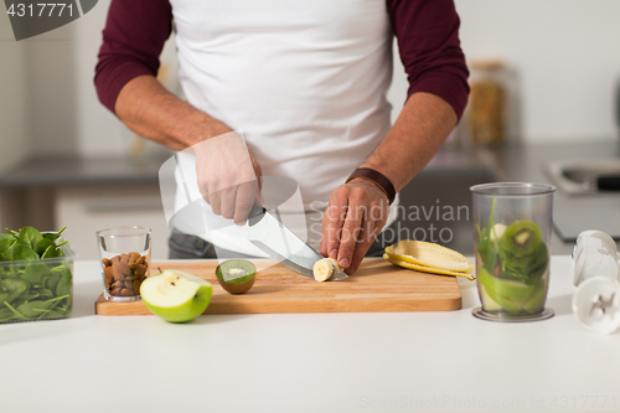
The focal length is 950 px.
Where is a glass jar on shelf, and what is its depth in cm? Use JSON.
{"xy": [487, 103], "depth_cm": 236.4}
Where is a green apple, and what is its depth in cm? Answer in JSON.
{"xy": [176, 295], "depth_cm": 98.8}
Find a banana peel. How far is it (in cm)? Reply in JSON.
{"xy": [429, 258], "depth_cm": 112.0}
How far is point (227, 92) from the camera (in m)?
1.307
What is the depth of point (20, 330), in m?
0.990
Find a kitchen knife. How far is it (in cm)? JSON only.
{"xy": [283, 243], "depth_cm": 113.6}
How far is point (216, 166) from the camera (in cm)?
115.5
